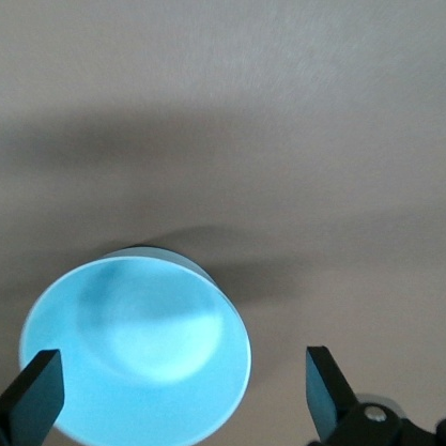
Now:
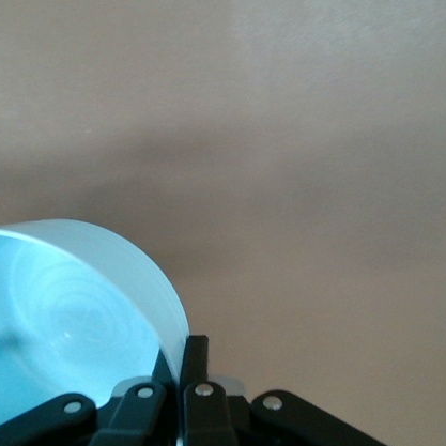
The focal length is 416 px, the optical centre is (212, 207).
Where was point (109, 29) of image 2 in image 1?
out of view
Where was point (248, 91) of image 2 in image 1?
out of view
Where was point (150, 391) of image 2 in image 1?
on the gripper
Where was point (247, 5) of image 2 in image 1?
out of view
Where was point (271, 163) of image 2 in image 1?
[1, 332]
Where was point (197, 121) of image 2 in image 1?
out of view
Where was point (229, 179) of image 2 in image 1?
out of view
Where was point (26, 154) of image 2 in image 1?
out of view
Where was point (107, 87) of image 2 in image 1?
out of view
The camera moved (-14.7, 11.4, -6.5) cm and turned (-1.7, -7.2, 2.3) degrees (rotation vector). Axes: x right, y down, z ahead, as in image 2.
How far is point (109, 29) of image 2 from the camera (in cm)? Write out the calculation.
Match in image 1: out of view, so can't triangulate
Depth ≈ 32.7 cm
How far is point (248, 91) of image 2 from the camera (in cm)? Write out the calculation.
Match in image 1: out of view, so can't triangulate
Depth ≈ 33.1 cm
